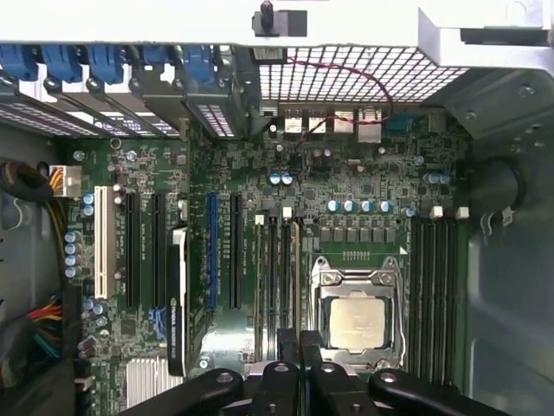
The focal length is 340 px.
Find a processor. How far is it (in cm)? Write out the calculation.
Location: (357, 321)
Edges: (329, 324), (385, 324)
Size in pixels = 385 - 329 = 56 px
Actual size ≈ 4.4 cm
Distance = focal length · actual size / size in pixels = 340 · 4.4 / 56 = 26.7 cm
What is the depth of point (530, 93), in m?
0.16
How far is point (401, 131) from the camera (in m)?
0.27
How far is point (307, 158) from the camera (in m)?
0.27
